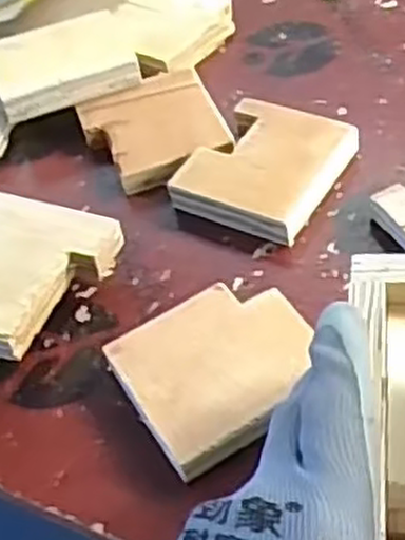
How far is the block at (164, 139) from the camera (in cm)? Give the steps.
Edge pixels: (90, 146), (212, 99)
Physical size ≈ 8.6 cm
Apparent size = √((212 - 90)² + (146 - 99)²) = 131 px
Focal length ≈ 840 px
Depth = focal length × physical size / apparent size = 840 × 8.6 / 131 = 55.1 cm
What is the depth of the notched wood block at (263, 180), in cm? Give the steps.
Edge pixels: (169, 196), (357, 130)
Physical size ≈ 12.2 cm
Apparent size = √((357 - 169)² + (196 - 130)²) = 199 px
Depth = focal length × physical size / apparent size = 840 × 12.2 / 199 = 51.5 cm
